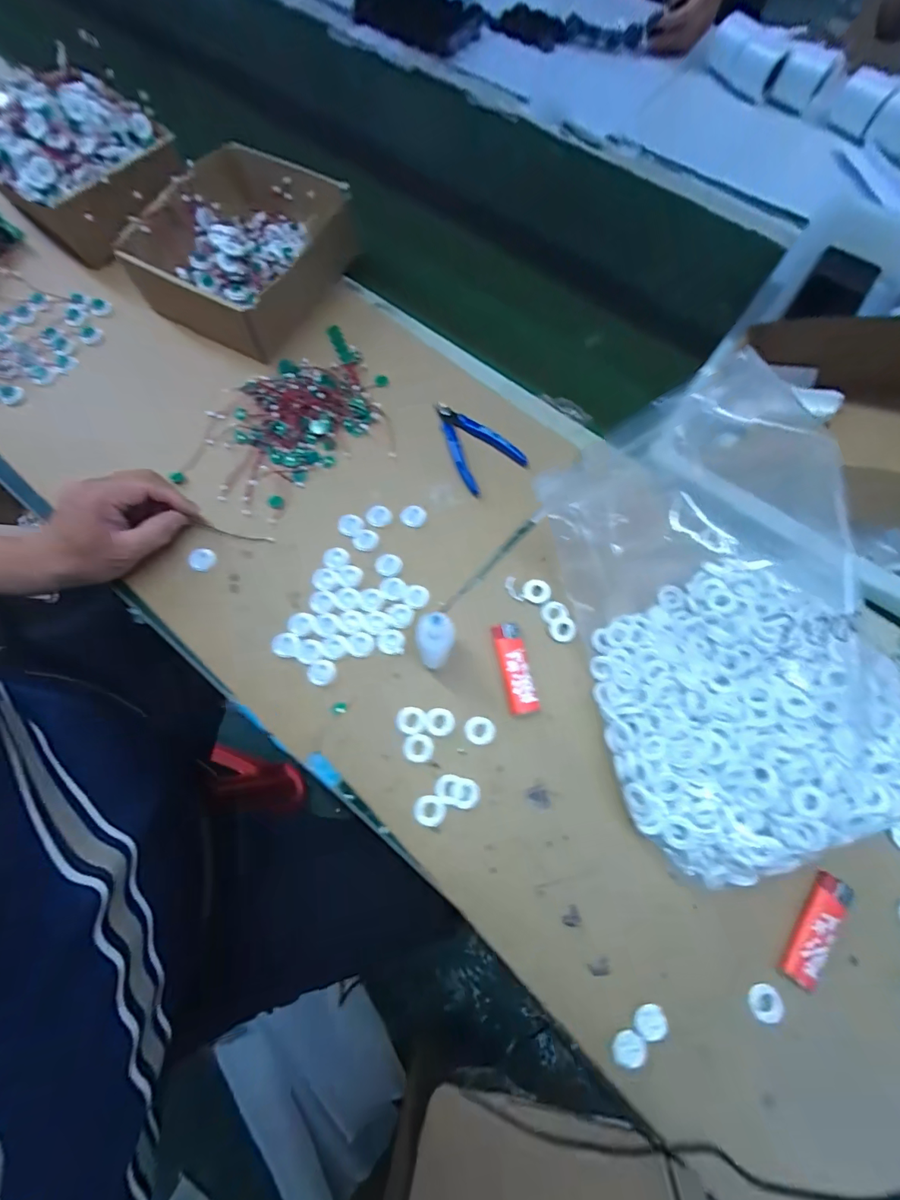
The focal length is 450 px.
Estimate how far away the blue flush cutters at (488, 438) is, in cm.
48.3
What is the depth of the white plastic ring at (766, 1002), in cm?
33.3
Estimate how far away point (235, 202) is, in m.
0.494
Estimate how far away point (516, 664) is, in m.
0.403
